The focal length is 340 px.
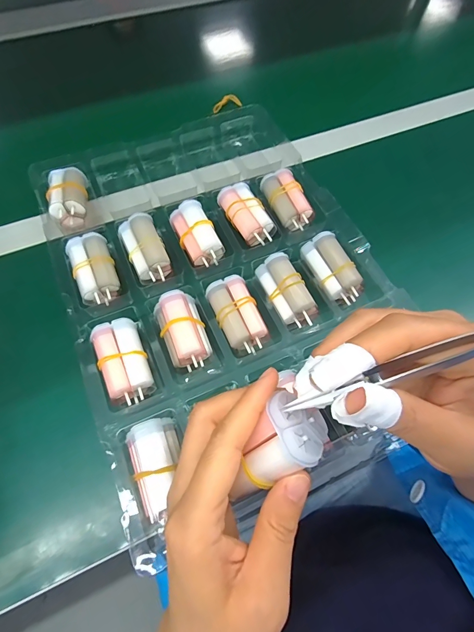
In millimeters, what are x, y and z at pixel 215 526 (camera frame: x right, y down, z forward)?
(-9, 92, 148)

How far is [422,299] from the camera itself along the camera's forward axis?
2.944 feet

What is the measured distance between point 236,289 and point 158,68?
144.4cm

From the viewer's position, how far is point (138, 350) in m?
0.274

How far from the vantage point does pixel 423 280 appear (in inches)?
34.79

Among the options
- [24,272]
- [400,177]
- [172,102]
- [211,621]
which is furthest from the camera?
[172,102]

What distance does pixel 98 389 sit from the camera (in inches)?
10.39

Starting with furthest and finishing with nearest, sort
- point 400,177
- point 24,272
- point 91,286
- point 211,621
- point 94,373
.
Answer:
point 400,177, point 24,272, point 91,286, point 94,373, point 211,621

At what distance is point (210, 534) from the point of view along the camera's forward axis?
14.5 cm

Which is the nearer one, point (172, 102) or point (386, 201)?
point (386, 201)

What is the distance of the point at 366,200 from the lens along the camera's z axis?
76.6 cm

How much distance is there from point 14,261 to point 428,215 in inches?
30.30

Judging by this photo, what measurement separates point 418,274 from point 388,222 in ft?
0.581

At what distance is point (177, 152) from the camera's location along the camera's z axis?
1.330ft

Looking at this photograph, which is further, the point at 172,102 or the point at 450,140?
the point at 172,102

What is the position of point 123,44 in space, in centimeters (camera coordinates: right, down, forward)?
(-40.9, -98.2, 122.1)

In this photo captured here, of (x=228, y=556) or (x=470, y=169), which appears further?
(x=470, y=169)

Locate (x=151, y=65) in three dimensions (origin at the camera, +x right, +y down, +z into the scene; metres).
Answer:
(-0.332, -0.976, 1.317)

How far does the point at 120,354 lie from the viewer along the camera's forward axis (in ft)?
0.881

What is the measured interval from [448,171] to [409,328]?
2.227 feet

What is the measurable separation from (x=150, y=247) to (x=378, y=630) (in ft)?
1.036

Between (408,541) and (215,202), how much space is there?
33.5 centimetres

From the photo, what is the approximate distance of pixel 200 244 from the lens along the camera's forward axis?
321 mm
